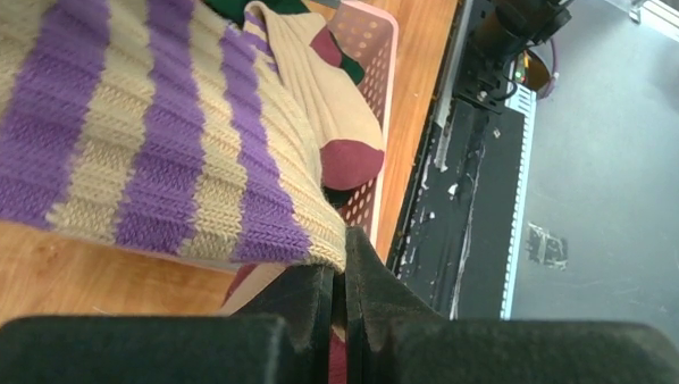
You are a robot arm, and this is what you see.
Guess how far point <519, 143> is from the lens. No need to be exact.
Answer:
Depth: 24 in.
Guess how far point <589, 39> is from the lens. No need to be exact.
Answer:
Depth: 29 in.
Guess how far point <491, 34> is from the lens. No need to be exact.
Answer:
Depth: 24 in.
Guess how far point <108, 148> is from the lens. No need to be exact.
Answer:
Depth: 4 in.
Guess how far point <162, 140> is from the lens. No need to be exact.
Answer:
Depth: 4 in.
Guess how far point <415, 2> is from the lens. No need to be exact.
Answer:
Depth: 25 in.
